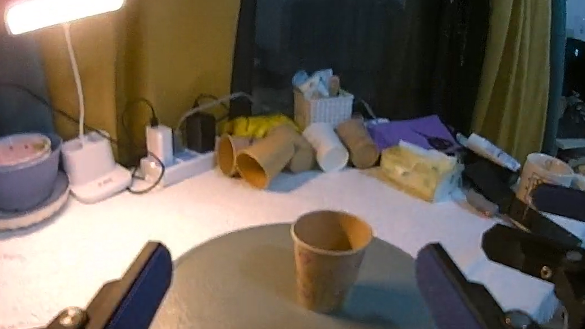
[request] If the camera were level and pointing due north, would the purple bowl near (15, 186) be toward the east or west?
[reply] west
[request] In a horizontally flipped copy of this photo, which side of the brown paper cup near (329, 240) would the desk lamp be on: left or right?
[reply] right
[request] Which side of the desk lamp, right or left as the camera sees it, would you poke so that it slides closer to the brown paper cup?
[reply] left
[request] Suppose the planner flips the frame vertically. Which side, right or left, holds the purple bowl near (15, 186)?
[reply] left
